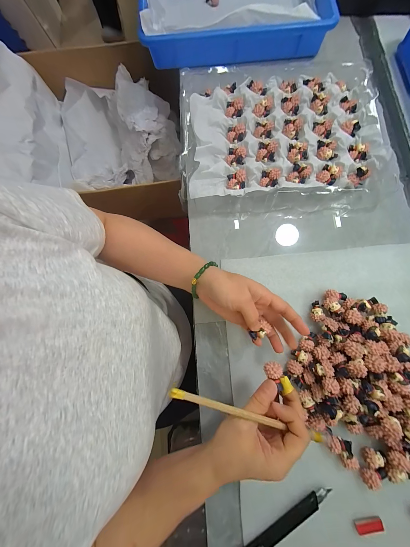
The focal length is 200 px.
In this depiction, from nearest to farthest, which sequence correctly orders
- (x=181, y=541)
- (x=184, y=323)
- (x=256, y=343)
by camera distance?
(x=256, y=343) → (x=184, y=323) → (x=181, y=541)

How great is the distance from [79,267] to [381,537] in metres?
0.483

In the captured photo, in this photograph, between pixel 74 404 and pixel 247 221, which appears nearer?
pixel 74 404

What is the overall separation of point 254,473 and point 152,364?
14.9 centimetres

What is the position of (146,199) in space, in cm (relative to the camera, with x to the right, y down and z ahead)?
(-13.3, -17.6, 47.3)

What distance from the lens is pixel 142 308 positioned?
248 millimetres

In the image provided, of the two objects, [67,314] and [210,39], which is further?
[210,39]

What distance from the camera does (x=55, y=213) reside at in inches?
8.45

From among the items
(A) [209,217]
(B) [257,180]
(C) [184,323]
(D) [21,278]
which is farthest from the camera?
(C) [184,323]

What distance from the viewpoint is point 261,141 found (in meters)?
0.330

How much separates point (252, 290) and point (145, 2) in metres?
0.600

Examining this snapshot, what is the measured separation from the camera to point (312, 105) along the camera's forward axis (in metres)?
0.326

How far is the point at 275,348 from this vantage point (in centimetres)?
27.5

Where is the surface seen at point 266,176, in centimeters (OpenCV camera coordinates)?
(10.3, -16.1, 31.8)

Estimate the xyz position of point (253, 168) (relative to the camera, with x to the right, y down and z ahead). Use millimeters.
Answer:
(80, -172, 315)

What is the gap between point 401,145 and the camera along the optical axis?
0.345 m

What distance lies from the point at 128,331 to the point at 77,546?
0.155m

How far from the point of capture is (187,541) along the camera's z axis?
75.9 centimetres

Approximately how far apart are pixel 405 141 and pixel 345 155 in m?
0.159

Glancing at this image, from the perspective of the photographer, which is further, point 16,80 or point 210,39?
point 16,80

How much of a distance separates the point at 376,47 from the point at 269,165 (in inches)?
15.49

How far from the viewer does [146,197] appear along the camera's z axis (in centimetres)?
46.6

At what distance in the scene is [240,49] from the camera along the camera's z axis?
36.6 centimetres
